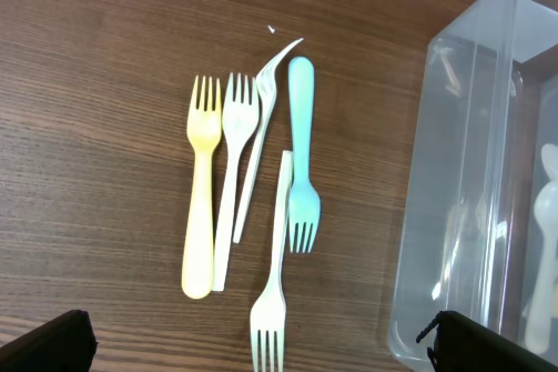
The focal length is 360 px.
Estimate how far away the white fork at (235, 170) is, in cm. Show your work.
Physical size ≈ 14.0 cm
Opposite edges: (229, 254), (244, 75)
Size in pixels = √((244 − 229)² + (254 − 75)²) = 180 px
Depth = focal length × physical size / size in pixels = 360 × 14.0 / 180 = 28.0 cm
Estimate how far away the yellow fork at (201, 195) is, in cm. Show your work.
Physical size ≈ 16.0 cm
Opposite edges: (198, 298), (206, 84)
Size in pixels = √((206 − 198)² + (298 − 84)²) = 214 px
Depth = focal length × physical size / size in pixels = 360 × 16.0 / 214 = 26.9 cm
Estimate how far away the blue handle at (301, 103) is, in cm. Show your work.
Physical size ≈ 10.0 cm
Opposite edges: (301, 57), (301, 178)
Size in pixels = 178 − 57 = 121 px
Depth = focal length × physical size / size in pixels = 360 × 10.0 / 121 = 29.8 cm
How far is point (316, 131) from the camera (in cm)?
29.7
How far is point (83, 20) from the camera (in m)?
0.259
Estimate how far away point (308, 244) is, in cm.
28.2
